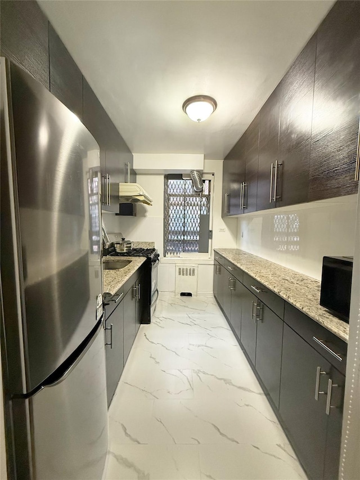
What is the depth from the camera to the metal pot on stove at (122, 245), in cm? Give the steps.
Opposite edges: (113, 246), (132, 246)
Actual span parallel to the image plane ≈ 27.0 cm
Span in the image = 132 − 113 = 19 px
Focal length ≈ 200 px
Depth = focal length × actual span ÷ span in the image = 200 × 27.0 ÷ 19 = 284.2 cm
